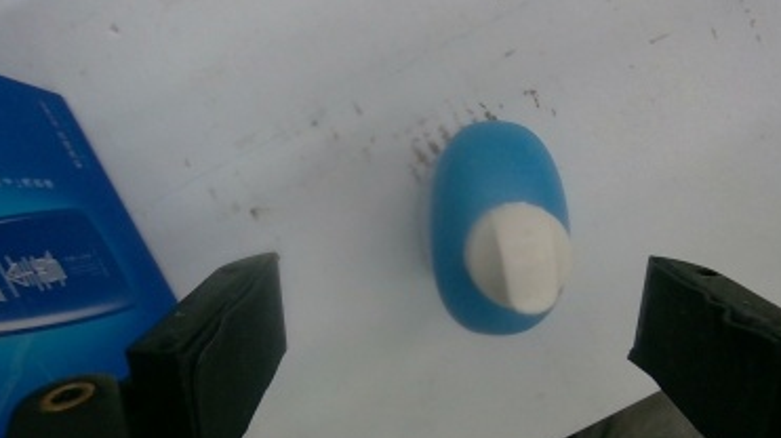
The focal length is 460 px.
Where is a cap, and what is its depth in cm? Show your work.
Position in the image: (516, 253)
Opposite edges: (497, 302), (539, 206)
Size in the image = sqrt((539 - 497)**2 + (302 - 206)**2) = 105 px
Actual size ~ 3.3 cm
Distance from the camera = focal length * actual size / size in the image = 460 * 3.3 / 105 = 14.5 cm
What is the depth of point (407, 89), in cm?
31.9
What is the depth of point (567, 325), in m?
0.339
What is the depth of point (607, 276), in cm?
33.6
